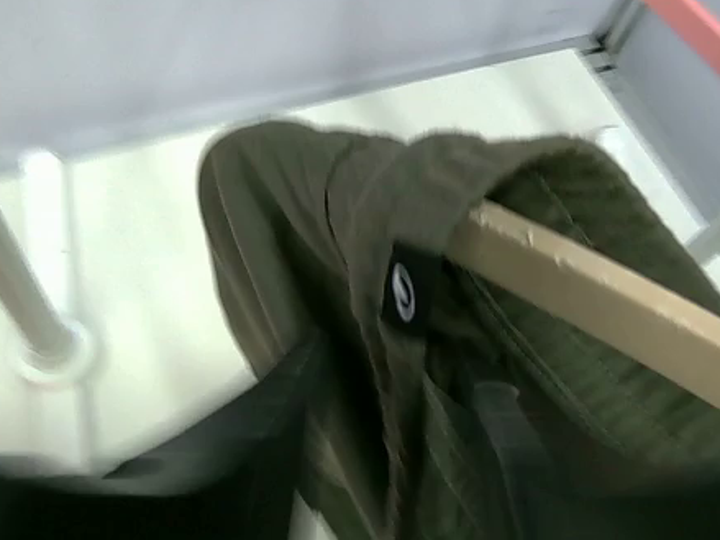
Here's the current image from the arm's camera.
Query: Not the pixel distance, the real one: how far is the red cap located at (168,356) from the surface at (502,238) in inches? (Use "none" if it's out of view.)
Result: none
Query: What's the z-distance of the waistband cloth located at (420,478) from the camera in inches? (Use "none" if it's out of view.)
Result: 5.5
